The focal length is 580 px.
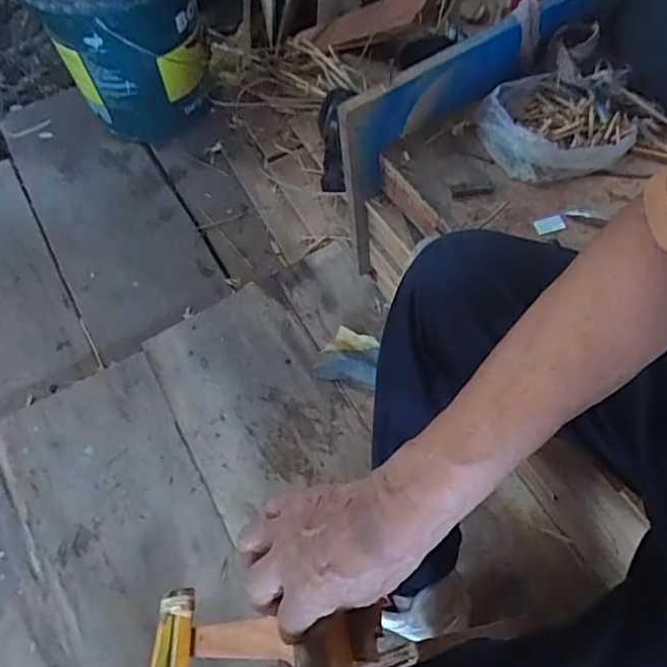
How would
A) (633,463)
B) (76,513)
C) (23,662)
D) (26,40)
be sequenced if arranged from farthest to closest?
(26,40)
(76,513)
(23,662)
(633,463)

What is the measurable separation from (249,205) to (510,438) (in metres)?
0.91

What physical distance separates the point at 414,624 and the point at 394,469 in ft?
1.18

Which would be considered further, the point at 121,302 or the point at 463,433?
the point at 121,302

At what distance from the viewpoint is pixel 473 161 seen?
0.70 m

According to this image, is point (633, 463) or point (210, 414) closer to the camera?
point (633, 463)

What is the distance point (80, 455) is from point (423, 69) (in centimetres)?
72.4

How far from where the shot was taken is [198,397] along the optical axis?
925 mm

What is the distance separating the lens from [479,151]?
27.75 inches

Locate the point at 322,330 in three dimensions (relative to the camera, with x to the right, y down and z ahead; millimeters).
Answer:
(-16, -4, 948)

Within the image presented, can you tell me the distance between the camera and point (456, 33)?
2.995 feet

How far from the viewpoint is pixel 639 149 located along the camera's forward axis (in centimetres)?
69.1

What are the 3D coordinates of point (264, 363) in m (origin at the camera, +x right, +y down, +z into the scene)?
(-0.111, 0.049, 0.941)

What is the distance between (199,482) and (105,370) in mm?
258

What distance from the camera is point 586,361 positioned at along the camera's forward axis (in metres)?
0.31

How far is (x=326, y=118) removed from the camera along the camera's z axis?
1047 mm

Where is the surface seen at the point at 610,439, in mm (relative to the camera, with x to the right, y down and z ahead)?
(217, 83, 443)

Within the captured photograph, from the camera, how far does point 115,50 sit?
1.04 metres

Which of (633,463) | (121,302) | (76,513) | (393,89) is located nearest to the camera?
(633,463)

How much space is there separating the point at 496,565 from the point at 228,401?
46.0cm

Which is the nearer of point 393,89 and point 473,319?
point 473,319

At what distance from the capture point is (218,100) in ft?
3.98

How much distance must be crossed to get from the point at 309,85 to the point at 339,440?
68.1 centimetres
